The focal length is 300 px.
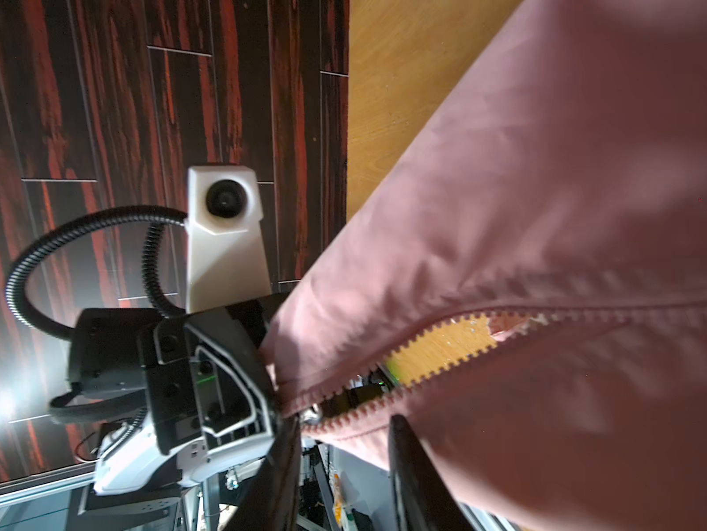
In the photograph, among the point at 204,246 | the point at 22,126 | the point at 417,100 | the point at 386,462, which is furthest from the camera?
the point at 22,126

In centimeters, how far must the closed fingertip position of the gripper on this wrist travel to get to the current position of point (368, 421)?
1.1

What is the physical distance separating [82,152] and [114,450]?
19.40 inches

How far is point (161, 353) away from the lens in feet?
0.481

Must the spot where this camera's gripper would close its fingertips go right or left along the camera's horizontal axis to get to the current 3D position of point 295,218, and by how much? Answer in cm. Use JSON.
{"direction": "left", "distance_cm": 13.6}

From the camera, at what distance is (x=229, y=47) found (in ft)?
1.906

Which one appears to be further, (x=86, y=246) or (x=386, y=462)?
(x=86, y=246)

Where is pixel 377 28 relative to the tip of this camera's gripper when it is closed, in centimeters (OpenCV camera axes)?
(4.5, -42.0, 39.7)

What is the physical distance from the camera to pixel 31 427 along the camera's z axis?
59.8 cm

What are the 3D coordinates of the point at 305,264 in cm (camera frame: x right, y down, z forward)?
(-12.3, -0.3, 75.5)

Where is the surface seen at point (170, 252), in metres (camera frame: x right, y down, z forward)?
(-0.397, -0.026, 0.623)

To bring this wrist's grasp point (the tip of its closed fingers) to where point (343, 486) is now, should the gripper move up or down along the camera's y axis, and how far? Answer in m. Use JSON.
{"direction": "down", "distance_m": 0.523}

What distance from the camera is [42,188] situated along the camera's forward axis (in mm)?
516

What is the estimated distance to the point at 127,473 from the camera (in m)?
0.354

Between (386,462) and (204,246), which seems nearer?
(386,462)

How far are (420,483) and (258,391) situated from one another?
7.2 centimetres

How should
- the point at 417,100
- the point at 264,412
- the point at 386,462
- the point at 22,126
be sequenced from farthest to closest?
the point at 22,126, the point at 417,100, the point at 264,412, the point at 386,462

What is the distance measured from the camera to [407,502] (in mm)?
63

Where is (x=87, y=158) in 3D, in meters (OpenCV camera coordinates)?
(-0.503, -0.189, 0.531)

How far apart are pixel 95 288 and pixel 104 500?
15.08 inches

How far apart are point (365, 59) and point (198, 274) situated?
525mm

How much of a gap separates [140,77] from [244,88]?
18.8 centimetres

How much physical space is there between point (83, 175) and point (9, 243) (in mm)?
174

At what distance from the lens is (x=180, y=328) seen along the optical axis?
15.0 cm

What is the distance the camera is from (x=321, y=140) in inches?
27.46

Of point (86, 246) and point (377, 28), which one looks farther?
point (86, 246)

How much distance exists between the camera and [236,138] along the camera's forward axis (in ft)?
2.046
